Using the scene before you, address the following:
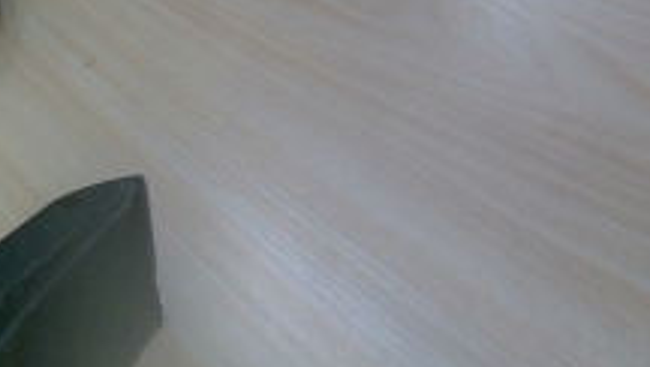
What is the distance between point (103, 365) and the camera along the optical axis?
84mm

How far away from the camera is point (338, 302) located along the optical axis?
16.6 cm

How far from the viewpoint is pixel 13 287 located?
0.07 metres

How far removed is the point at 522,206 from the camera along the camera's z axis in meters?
0.17

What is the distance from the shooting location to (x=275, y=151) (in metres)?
0.20

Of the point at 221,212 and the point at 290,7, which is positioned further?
the point at 290,7

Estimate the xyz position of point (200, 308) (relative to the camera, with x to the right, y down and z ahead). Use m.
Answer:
(-0.032, 0.032, 0.175)

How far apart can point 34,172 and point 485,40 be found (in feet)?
0.51

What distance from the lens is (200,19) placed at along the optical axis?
10.20 inches

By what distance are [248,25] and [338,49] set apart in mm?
42

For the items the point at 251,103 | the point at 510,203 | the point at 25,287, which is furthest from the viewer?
the point at 251,103

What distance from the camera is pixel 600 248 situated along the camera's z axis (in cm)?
15.7

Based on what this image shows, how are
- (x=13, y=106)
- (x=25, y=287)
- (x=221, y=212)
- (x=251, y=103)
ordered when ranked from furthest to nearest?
(x=13, y=106) > (x=251, y=103) > (x=221, y=212) > (x=25, y=287)

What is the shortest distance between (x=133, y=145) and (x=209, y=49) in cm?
4.8

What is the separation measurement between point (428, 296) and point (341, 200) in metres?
0.04

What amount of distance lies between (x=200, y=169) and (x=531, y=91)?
0.10m

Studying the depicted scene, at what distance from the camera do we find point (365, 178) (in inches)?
7.46

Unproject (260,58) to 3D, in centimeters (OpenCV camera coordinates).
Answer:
(-2.2, -4.5, 23.5)

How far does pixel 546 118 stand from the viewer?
0.615 feet

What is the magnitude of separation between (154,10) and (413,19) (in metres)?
0.11

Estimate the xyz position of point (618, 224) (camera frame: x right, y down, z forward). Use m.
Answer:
(0.075, 0.010, 0.160)

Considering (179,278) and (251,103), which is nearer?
(179,278)

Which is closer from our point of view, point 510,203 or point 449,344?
point 449,344
